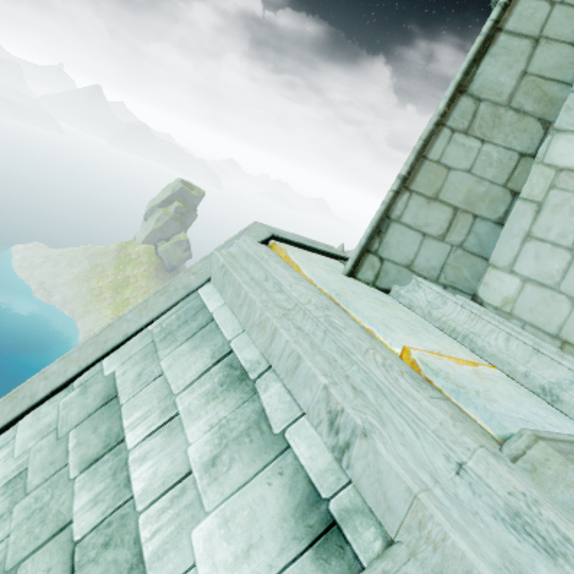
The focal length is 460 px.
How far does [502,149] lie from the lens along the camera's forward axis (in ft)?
14.7

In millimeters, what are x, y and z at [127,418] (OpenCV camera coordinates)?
(-1392, 1107, 4173)

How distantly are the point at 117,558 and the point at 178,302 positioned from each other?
8.29 feet

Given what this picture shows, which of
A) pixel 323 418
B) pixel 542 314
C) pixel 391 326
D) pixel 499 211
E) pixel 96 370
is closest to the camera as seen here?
pixel 323 418

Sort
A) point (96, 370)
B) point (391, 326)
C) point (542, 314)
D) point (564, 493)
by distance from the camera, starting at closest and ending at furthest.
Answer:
point (564, 493) < point (391, 326) < point (542, 314) < point (96, 370)

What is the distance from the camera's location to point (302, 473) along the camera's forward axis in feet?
9.85

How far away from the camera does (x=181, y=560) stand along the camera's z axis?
118 inches

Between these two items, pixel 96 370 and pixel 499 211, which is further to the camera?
pixel 96 370

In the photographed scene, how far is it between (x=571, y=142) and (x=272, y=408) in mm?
3528

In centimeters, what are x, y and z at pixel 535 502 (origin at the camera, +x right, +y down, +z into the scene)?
(108, 91, 224)

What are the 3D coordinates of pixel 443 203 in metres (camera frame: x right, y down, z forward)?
(1.58, -0.88, 4.71)

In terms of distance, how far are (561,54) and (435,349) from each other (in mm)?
3091

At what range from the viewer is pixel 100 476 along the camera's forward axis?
3.82 meters

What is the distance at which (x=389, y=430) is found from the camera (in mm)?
2786

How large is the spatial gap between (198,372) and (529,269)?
10.2 ft

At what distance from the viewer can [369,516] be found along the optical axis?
2.65 meters

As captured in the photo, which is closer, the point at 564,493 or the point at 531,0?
the point at 564,493

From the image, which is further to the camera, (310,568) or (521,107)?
(521,107)

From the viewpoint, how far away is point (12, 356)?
6780 cm

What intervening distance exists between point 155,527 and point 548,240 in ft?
12.7

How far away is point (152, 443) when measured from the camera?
3806 millimetres

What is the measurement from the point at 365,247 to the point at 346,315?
134cm

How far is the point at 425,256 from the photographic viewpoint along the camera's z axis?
15.9ft
